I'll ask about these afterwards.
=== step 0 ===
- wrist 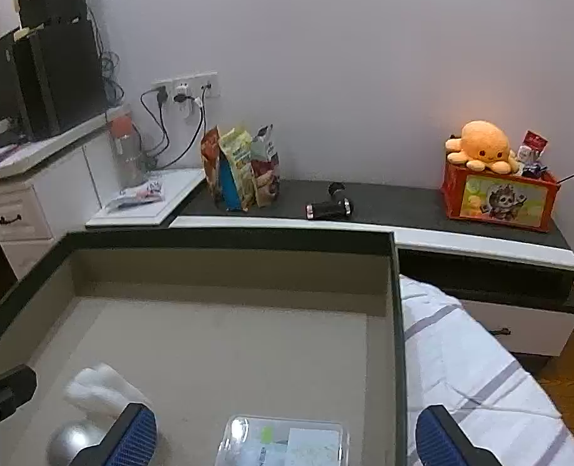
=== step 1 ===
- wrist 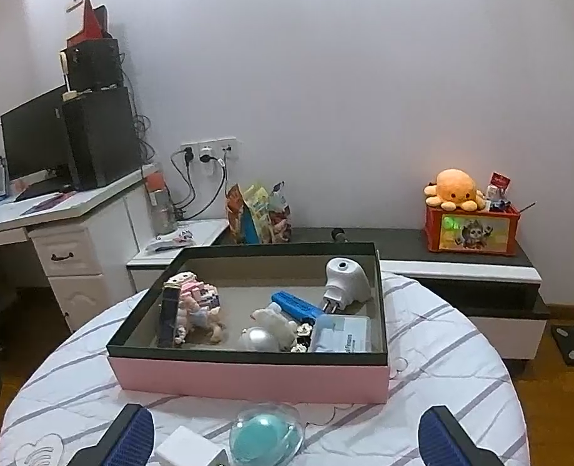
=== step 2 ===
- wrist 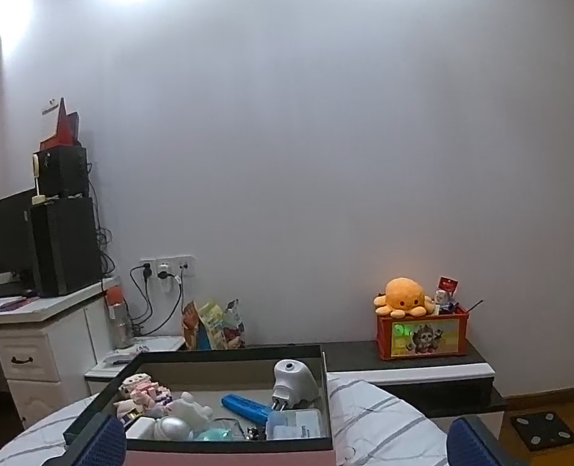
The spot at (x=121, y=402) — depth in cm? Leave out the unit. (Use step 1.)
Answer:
34.9
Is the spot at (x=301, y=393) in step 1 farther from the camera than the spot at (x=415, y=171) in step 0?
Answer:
nope
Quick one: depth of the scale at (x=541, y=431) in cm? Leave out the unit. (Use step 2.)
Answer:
121.1
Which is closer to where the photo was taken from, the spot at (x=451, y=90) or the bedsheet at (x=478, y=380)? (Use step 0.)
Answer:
bedsheet at (x=478, y=380)
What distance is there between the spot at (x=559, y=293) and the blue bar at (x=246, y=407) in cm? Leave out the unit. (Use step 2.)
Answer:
161.4
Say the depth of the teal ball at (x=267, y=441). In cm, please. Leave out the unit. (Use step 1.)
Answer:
26.9
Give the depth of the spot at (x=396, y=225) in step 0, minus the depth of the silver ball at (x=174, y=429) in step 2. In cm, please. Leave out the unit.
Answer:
65.7
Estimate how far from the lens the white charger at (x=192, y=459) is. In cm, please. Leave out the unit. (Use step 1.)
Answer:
26.0
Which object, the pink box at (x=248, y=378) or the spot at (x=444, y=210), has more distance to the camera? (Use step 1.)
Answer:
spot at (x=444, y=210)
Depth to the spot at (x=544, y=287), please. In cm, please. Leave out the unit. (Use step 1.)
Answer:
144.0
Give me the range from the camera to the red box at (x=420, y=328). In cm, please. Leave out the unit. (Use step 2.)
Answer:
126.9
